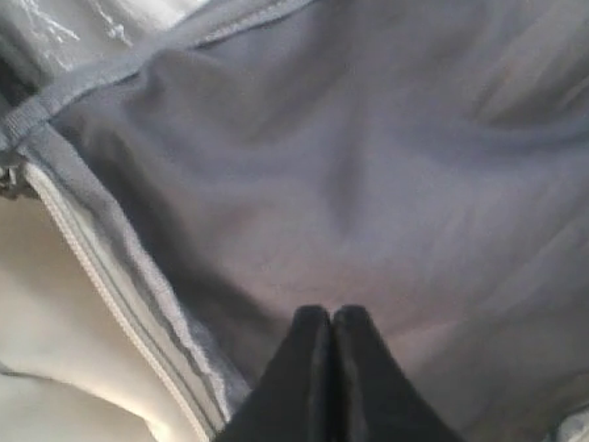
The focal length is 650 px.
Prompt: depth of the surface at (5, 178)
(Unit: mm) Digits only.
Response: 166

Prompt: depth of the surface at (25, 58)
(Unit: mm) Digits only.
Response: 287

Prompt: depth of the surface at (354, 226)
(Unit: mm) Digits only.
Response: 200

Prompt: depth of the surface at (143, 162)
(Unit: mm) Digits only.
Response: 182

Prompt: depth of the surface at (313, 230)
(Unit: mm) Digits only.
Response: 197

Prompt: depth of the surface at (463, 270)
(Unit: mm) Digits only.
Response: 204

